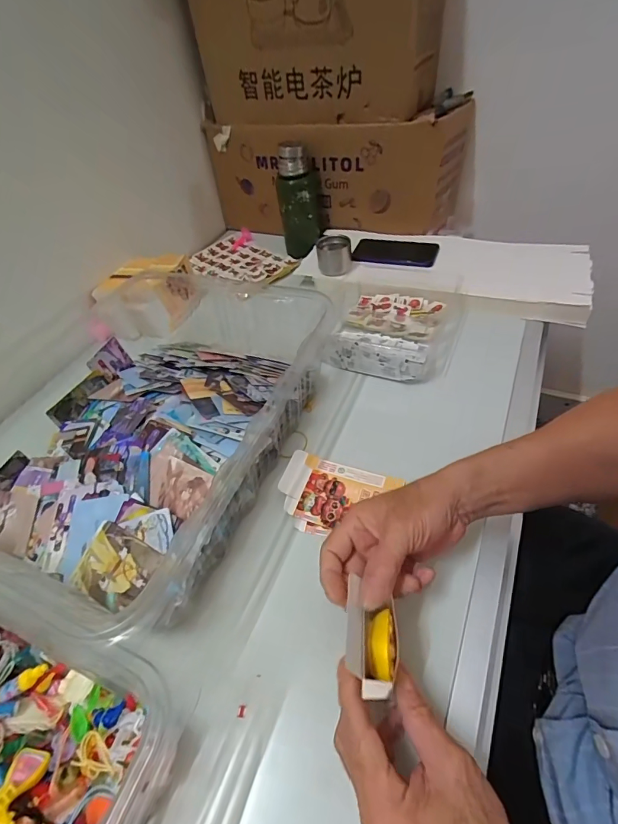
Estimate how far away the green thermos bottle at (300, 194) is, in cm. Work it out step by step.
Opposite edges: (286, 143), (303, 258)
Physical size: about 23.7 cm
Apparent size = sqrt((303 - 286)^2 + (258 - 143)^2) = 116 px
Focal length: about 400 px
Depth = focal length * physical size / apparent size = 400 * 23.7 / 116 = 81.7 cm
